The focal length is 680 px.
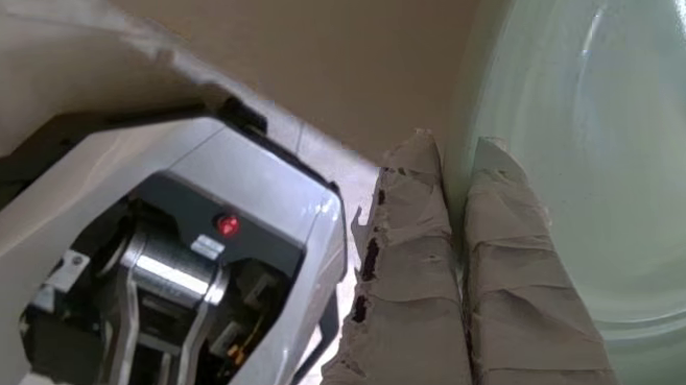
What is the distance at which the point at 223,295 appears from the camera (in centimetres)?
110.2

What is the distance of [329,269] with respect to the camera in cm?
107.8

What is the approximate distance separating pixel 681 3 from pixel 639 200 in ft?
0.169

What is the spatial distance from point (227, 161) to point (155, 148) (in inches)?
3.74

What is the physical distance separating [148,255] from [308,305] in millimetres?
261

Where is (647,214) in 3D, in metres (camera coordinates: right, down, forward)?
(0.082, 0.006, 0.176)

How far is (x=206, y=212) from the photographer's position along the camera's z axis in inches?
37.76

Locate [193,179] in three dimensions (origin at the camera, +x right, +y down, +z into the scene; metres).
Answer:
(-0.198, -0.017, 0.931)

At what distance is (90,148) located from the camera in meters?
0.892

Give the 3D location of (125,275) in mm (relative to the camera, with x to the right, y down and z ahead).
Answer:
(-307, 119, 993)

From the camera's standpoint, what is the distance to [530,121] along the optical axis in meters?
0.143

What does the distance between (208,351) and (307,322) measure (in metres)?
0.172

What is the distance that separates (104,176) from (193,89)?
0.946 feet

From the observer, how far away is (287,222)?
1011 mm

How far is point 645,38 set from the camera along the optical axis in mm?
150

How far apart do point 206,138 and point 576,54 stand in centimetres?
80.8

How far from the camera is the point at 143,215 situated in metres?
0.966

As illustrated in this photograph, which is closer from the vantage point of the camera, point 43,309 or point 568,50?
point 568,50

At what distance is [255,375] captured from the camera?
3.636 ft

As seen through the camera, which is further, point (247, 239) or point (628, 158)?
point (247, 239)
